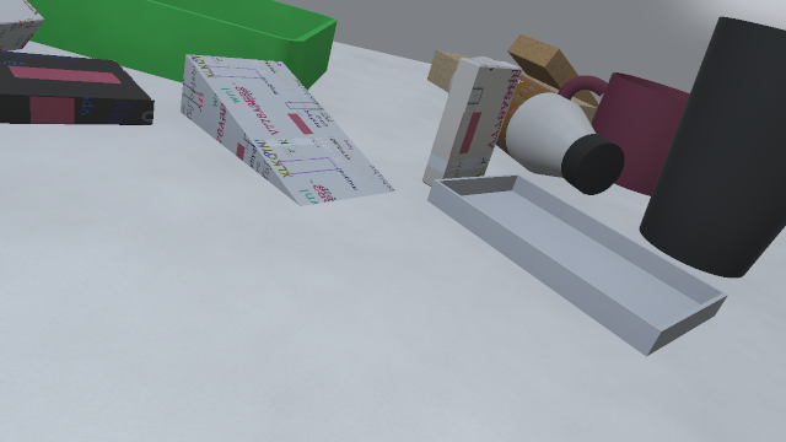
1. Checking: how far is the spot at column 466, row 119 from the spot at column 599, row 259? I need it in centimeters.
8.6 centimeters
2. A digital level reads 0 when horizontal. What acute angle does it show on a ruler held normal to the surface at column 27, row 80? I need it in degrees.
90 degrees
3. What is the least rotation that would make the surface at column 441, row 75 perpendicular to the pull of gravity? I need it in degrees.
90 degrees
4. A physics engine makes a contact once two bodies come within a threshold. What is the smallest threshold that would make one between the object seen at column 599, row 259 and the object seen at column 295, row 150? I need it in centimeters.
1.5 centimeters
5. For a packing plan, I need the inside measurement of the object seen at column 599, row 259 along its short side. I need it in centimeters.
5.9 centimeters
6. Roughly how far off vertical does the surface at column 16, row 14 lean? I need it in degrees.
54 degrees
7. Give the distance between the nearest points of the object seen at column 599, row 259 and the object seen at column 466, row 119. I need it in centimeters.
0.7 centimeters
